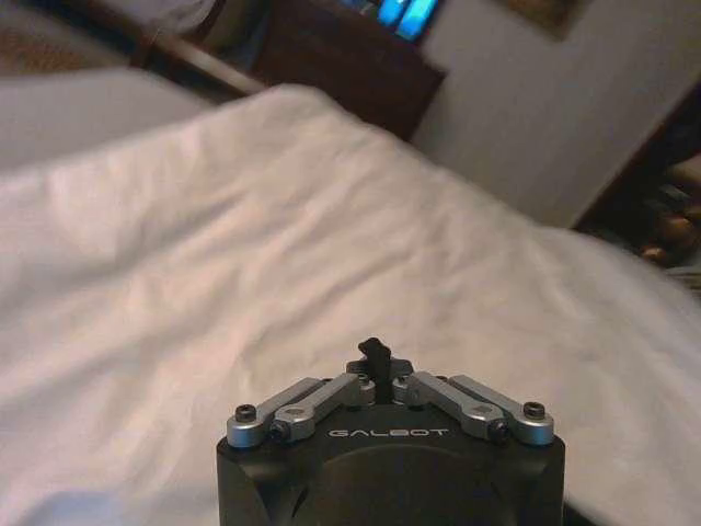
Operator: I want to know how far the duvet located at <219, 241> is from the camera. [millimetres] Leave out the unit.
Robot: 522
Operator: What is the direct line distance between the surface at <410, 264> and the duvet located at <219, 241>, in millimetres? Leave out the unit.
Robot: 313
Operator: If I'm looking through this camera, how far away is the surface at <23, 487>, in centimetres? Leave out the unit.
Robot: 24.1
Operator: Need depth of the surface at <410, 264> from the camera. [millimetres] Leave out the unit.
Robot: 703
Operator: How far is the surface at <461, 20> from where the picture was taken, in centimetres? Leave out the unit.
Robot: 286.1
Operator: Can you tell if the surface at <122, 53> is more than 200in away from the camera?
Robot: no
